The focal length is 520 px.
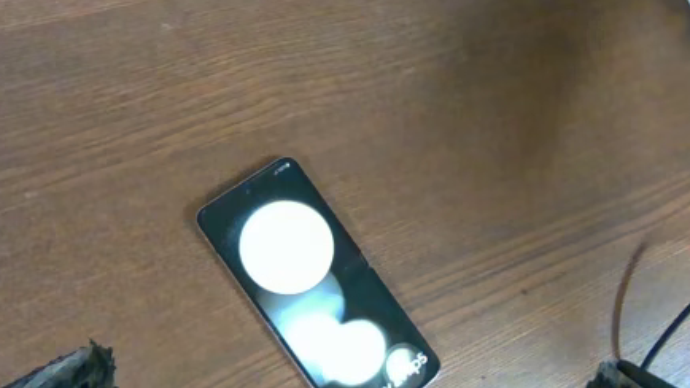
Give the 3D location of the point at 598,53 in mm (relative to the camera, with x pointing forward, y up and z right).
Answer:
(411, 114, 206)

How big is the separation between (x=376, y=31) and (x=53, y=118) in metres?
0.22

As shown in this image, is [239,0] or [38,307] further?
[239,0]

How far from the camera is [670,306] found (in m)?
0.37

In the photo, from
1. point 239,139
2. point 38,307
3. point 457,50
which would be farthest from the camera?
point 457,50

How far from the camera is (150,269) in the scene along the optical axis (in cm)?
30.2

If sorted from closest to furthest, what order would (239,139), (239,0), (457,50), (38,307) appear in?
(38,307) < (239,139) < (239,0) < (457,50)

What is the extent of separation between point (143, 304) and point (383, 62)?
0.22m

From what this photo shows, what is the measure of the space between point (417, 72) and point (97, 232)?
23.5cm

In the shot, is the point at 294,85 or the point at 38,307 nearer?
the point at 38,307

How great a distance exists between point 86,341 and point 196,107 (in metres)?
0.15

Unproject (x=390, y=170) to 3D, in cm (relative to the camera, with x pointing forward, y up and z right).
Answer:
(34.8, 1.5, 3.1)

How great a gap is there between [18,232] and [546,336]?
330mm

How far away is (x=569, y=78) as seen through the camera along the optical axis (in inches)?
15.69

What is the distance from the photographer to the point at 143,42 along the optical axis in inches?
13.23

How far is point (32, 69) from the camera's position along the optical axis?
317 millimetres

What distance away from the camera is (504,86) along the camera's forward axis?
384 millimetres

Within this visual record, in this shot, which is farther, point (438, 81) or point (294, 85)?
point (438, 81)

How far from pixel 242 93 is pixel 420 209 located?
14.0 cm

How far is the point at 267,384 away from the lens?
0.30 meters

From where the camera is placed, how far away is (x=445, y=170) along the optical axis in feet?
1.17

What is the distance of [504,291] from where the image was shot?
0.34 meters

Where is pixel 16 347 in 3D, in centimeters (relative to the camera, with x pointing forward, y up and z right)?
(27.8, -8.2, -17.5)
